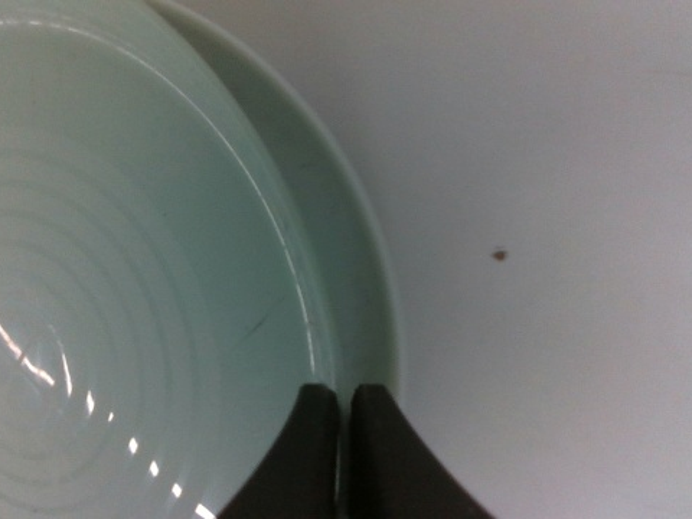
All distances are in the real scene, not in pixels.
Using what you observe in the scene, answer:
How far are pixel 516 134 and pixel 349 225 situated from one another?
46 mm

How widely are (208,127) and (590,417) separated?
0.390ft

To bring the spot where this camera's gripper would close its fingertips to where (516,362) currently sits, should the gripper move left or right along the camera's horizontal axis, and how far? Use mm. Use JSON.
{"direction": "right", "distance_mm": 45}

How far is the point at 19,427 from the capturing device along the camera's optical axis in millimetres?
158

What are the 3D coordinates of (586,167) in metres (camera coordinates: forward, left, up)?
(0.160, -0.057, 0.022)

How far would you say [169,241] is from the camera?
0.151 meters

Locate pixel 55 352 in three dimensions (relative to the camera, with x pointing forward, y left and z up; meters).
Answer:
(0.156, 0.071, -0.023)

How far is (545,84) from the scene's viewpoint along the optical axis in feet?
0.521

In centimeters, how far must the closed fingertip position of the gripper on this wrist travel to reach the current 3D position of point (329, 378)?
4.1

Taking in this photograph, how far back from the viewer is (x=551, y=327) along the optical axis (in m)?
0.168

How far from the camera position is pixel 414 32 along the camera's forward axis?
16.1 cm

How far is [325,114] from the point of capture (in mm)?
163

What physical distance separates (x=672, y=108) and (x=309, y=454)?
12.0cm

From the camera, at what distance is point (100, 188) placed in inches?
5.91

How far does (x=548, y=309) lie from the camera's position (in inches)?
6.59

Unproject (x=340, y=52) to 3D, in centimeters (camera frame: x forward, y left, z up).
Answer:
(16.2, 0.1, 5.1)

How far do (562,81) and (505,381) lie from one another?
2.96 inches

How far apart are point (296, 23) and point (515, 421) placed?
0.116 m

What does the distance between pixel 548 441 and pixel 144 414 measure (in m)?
0.103

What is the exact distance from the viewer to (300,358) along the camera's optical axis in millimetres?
155

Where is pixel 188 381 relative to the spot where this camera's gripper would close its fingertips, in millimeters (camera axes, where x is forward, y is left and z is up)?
(36, 36, 3)

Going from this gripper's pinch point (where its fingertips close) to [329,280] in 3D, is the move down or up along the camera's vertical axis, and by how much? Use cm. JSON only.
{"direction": "up", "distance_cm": 2.7}
